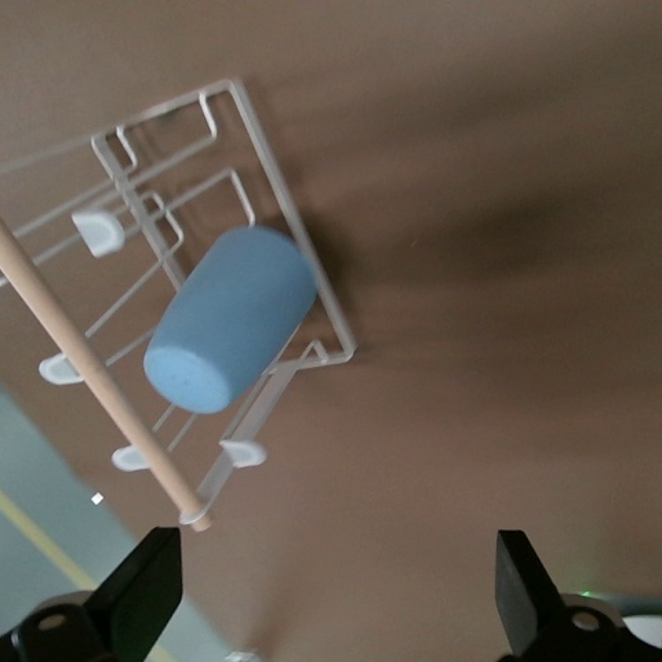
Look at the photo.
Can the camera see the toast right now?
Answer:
no
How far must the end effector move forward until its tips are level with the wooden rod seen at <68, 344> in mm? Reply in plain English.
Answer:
123 millimetres ahead.
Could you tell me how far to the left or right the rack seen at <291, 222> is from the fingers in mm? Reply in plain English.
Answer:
My estimate is 53 millimetres to the left.
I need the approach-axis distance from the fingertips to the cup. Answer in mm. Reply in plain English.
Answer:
138 millimetres ahead.
